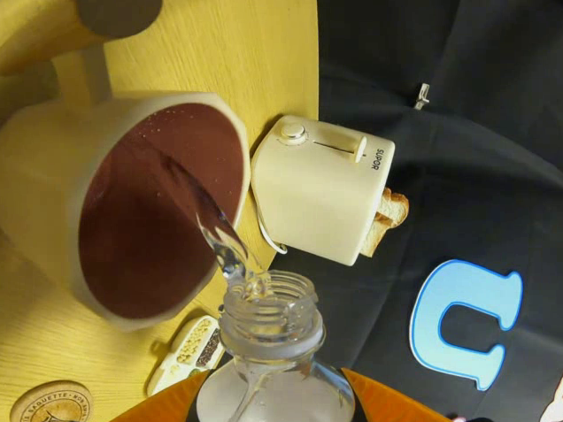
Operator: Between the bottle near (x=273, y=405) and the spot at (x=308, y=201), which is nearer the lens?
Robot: That's the bottle near (x=273, y=405).
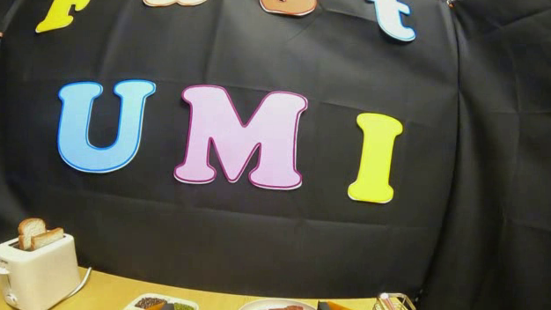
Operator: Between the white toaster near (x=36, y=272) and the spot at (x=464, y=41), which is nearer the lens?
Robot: That's the white toaster near (x=36, y=272).
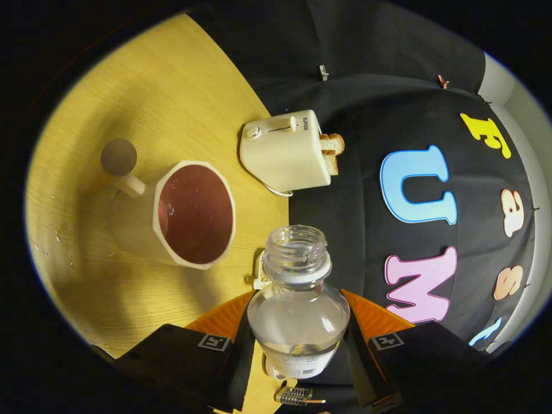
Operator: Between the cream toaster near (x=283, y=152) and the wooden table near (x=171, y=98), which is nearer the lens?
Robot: That's the wooden table.
